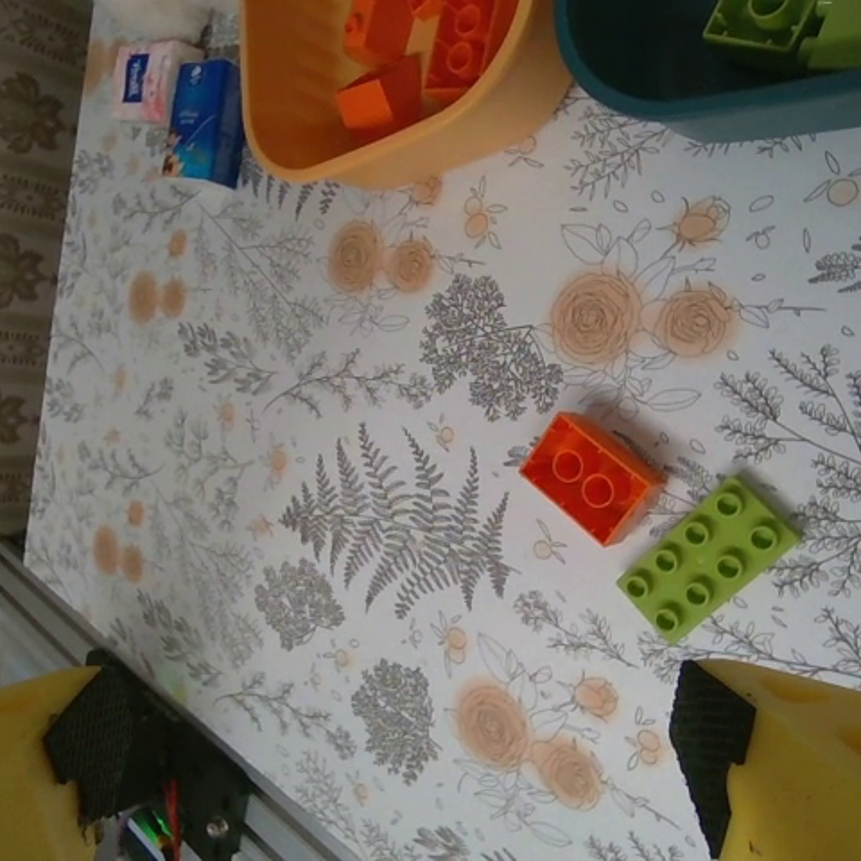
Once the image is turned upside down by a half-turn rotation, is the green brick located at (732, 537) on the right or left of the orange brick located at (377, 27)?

Left.

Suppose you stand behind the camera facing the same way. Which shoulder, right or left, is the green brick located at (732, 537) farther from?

Left.

